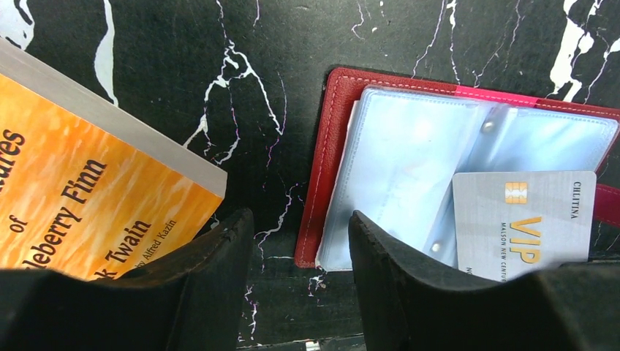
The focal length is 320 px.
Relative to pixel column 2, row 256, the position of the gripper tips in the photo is higher.
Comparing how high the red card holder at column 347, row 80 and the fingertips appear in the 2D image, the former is higher.
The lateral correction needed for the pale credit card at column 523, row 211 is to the right.
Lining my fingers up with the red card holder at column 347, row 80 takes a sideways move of 0.020 m to the right.
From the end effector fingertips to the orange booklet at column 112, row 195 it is 0.077 m.
